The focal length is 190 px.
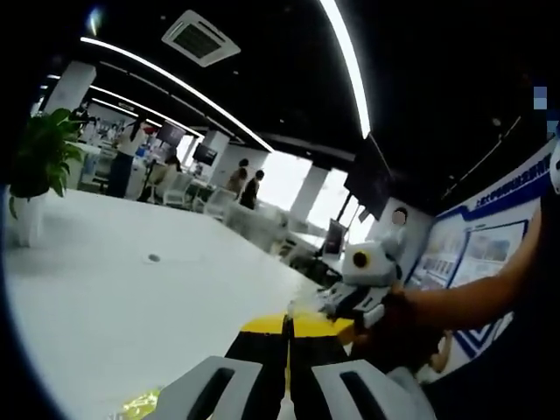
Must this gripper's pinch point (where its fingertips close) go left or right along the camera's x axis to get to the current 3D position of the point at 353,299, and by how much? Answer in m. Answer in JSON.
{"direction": "right", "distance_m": 0.090}

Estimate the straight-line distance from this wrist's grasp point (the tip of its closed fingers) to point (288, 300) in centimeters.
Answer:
55.4

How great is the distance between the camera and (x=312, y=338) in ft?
0.25

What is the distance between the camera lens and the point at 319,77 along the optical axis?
77.27 inches

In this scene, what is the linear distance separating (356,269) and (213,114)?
5.68 m

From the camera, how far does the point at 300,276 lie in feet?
3.11

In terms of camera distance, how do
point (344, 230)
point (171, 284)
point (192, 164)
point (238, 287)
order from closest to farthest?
point (171, 284), point (238, 287), point (344, 230), point (192, 164)

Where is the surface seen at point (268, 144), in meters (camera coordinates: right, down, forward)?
(-0.641, -2.553, 5.192)

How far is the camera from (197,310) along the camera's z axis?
1.207 ft

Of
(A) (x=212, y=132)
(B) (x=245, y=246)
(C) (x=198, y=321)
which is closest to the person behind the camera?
(C) (x=198, y=321)

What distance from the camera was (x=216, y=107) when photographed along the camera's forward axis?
323.6 cm

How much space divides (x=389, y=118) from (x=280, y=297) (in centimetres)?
284.2

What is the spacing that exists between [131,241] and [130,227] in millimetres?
108

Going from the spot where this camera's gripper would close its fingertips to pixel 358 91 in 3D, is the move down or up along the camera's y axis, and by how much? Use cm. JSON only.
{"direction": "up", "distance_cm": 147.8}

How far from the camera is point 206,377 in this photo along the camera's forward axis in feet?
0.14

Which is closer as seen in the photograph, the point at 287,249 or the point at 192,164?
the point at 287,249

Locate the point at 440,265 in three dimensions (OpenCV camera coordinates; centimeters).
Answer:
(249.7, 60.0, 226.9)

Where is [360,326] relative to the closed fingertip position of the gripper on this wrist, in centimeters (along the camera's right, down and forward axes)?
(9.1, 7.2, 7.4)

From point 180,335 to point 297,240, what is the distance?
2.29 meters

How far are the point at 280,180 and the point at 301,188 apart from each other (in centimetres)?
68.3

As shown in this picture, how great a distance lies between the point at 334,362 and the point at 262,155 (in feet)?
18.94

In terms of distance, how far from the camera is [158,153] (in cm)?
239.3

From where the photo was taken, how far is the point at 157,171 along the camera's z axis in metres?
2.31

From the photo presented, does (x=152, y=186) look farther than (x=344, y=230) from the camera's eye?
Yes

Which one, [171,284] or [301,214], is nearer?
[171,284]

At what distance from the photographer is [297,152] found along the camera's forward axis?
5155mm

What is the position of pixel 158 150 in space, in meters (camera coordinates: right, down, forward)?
(-2.230, -1.352, 2.376)
